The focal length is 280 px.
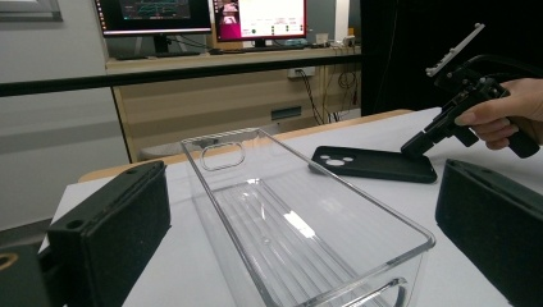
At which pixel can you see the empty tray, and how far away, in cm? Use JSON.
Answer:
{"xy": [346, 186], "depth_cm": 20.4}

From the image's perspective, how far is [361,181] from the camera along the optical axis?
36.9cm

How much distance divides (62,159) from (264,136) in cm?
129.4

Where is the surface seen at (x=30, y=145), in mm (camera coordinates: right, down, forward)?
(-1026, -34, 1165)

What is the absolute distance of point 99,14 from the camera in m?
1.47

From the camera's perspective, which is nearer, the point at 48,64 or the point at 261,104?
the point at 48,64

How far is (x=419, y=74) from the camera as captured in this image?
143.7 centimetres

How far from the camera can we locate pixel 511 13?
1038 millimetres

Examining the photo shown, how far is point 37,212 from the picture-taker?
1.26 m

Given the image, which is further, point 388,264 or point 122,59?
point 122,59

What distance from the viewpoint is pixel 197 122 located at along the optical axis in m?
1.50

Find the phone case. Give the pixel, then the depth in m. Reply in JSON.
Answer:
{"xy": [374, 165], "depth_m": 0.403}

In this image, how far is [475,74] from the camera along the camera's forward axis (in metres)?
0.35

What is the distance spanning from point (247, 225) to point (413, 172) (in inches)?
9.30

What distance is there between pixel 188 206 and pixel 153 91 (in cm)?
119.6

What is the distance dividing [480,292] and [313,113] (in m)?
1.65

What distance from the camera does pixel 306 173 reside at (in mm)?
261

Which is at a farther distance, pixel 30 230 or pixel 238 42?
pixel 238 42

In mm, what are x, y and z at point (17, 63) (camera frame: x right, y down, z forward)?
(-988, -349, 1068)
